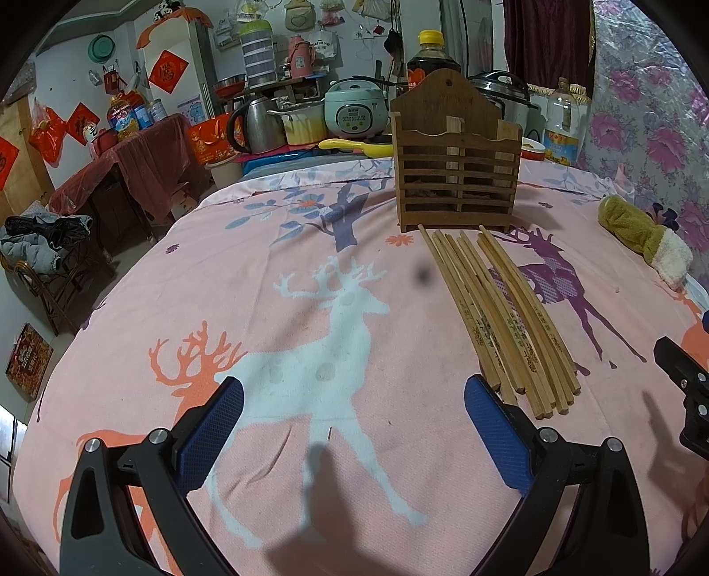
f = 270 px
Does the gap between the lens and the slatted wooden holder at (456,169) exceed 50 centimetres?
no
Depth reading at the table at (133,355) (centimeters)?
19.0 centimetres
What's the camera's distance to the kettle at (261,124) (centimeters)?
81.7 centimetres
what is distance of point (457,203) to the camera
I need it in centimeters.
28.7 centimetres
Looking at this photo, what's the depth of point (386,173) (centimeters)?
48.2 centimetres
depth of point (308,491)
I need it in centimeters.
11.1 centimetres
